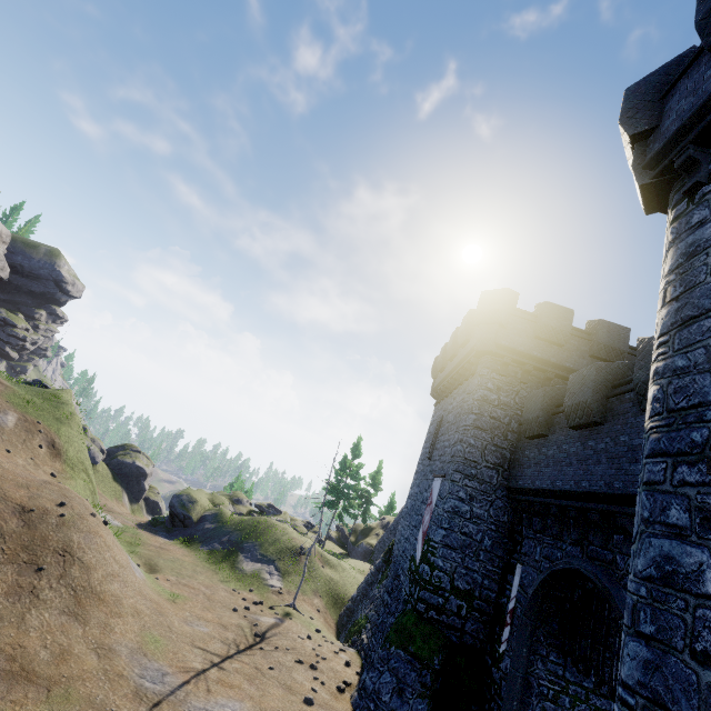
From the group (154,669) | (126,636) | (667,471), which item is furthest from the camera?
(126,636)

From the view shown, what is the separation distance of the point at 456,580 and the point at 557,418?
288 inches

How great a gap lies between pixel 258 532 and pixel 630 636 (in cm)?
2554

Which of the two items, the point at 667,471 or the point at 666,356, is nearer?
the point at 667,471

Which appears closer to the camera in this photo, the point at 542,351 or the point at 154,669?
the point at 154,669

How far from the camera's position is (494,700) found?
37.3 feet

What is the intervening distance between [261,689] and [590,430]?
42.1 ft

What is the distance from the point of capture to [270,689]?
440 inches

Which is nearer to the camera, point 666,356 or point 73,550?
point 666,356

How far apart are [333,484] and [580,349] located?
31572mm

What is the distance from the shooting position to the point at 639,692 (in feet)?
13.7

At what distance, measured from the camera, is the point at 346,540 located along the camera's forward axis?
48062 mm

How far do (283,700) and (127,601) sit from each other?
619cm

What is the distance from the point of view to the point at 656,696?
3984mm

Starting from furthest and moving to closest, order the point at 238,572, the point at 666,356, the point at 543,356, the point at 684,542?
the point at 238,572, the point at 543,356, the point at 666,356, the point at 684,542

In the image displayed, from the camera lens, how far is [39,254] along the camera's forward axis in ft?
222

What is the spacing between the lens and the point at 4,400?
19047mm

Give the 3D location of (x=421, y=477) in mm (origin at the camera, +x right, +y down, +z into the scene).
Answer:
(3957, 7282, 21281)

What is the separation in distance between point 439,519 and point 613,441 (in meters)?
7.69

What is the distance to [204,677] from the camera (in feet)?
34.7

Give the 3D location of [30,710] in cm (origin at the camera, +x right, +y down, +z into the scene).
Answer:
(-673, 736, 737)

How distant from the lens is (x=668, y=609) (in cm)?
419

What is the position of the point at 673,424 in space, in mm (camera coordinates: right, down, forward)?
(4505, 983, 5031)
